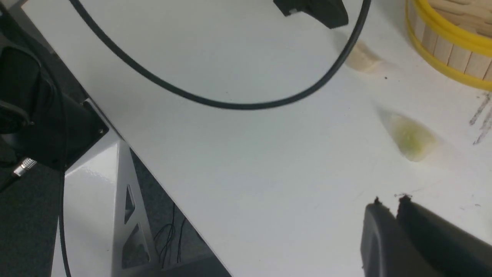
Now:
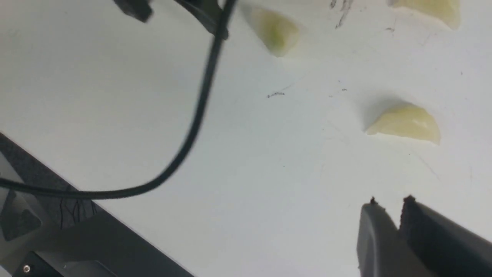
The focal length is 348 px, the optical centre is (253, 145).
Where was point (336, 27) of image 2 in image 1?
[475, 144]
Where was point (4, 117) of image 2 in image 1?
[161, 165]
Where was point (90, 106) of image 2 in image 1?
[232, 171]
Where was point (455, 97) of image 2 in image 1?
out of view
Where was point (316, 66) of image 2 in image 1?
[449, 176]
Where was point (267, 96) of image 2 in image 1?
[395, 195]
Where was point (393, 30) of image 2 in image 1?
out of view
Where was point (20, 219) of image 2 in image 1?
[136, 251]
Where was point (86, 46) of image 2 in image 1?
[239, 121]
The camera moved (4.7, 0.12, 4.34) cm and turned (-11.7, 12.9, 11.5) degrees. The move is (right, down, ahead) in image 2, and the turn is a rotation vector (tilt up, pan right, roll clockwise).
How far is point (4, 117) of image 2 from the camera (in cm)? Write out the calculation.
In image 1: (161, 165)
Lens distortion: small
Without the rotation = (161, 165) rotated by (11.7, -12.9, -11.5) degrees = (69, 121)
Parallax in x = 69 - 4 = 65 px
Pixels from centre = 69 - 253 = -184 px
Depth = (focal length * move right - pixels from centre * move ahead) / parallax = (348 * 4.7 - (-184) * 4.34) / 65 = (1635.6 - (-798.56)) / 65 = 2434.16 / 65 = 37.4 cm
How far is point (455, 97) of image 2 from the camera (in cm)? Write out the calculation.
In image 1: out of view, so can't triangulate
Estimated depth ~ 30.7 cm
